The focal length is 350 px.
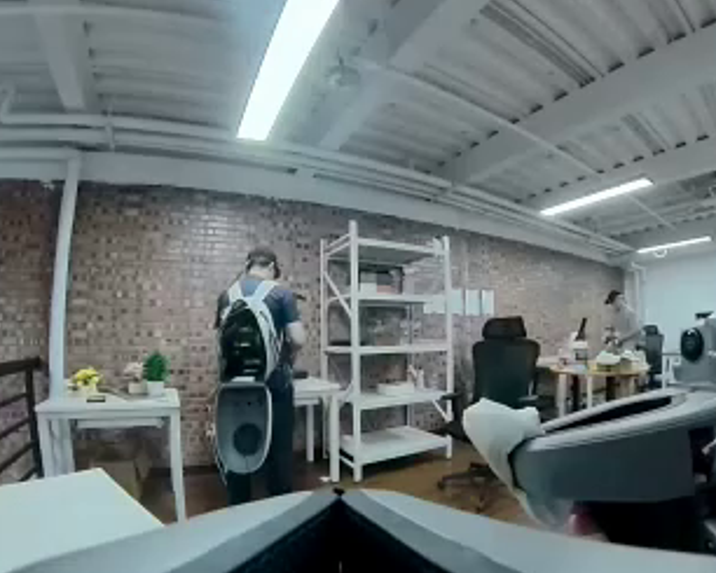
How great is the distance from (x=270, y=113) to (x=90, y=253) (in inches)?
69.62

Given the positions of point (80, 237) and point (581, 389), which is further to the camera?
point (581, 389)

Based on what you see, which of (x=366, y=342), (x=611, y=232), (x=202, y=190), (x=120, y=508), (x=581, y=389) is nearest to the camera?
(x=120, y=508)

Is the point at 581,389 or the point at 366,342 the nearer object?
the point at 366,342

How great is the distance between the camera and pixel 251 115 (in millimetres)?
1942

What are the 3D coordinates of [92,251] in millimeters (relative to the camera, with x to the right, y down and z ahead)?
(-2049, -315, 2348)

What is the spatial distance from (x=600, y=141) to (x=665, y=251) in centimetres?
379.8

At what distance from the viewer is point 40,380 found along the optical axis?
79.11 inches

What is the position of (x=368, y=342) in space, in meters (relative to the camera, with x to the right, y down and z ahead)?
(0.102, 0.528, 3.292)

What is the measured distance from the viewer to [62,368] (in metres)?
2.02

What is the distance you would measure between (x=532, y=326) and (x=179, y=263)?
453.3cm

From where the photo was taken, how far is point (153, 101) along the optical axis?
245.8 cm

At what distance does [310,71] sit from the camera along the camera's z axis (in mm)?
2444

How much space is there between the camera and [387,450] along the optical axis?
270.8 cm

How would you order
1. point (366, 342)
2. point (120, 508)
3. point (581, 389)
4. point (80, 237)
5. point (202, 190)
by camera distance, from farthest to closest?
point (581, 389)
point (366, 342)
point (202, 190)
point (80, 237)
point (120, 508)

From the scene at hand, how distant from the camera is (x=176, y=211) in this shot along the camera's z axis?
271.9 centimetres

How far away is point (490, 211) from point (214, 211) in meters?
3.14

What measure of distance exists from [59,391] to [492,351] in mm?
3210

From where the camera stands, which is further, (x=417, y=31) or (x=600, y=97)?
(x=600, y=97)

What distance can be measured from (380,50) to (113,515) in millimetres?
2519

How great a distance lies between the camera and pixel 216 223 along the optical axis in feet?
9.42

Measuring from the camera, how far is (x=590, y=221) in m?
5.52

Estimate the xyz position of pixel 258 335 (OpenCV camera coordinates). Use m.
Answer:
(-0.483, 0.235, 1.661)
